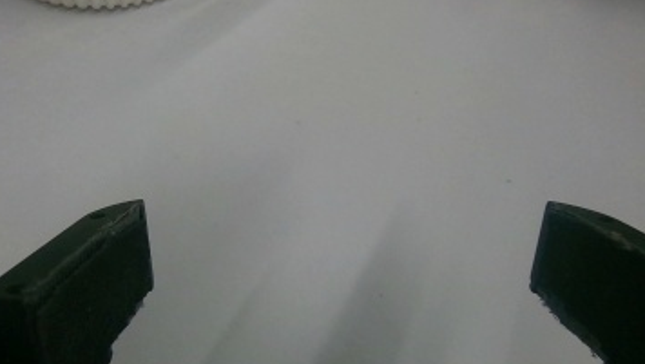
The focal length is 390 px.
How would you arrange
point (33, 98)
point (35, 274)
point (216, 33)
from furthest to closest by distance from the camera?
point (216, 33) > point (33, 98) > point (35, 274)

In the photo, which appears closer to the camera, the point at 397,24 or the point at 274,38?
the point at 274,38

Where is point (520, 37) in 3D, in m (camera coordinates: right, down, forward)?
(0.135, -0.099, 0.275)

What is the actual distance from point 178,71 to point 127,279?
148 millimetres

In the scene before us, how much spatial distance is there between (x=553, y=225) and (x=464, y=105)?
0.502ft

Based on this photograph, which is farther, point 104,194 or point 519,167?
point 519,167

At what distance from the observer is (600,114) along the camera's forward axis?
0.777 feet

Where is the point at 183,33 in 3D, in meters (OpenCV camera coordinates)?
(-0.078, -0.084, 0.220)

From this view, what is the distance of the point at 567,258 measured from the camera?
0.08 m

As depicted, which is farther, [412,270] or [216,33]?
[216,33]

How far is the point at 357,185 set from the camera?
177 mm

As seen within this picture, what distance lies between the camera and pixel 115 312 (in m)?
0.08

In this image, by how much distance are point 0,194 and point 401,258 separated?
0.521ft

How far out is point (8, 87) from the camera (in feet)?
0.58

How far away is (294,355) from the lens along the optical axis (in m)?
0.13

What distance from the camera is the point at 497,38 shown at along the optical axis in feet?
0.88

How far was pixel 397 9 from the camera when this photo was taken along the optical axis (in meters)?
0.27

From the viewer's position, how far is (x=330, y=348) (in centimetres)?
13.4

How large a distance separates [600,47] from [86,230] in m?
0.34

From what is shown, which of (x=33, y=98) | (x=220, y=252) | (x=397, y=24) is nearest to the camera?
(x=220, y=252)

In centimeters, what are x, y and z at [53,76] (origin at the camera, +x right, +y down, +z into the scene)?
(-13.0, -5.1, 18.5)

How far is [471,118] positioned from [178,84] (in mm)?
155
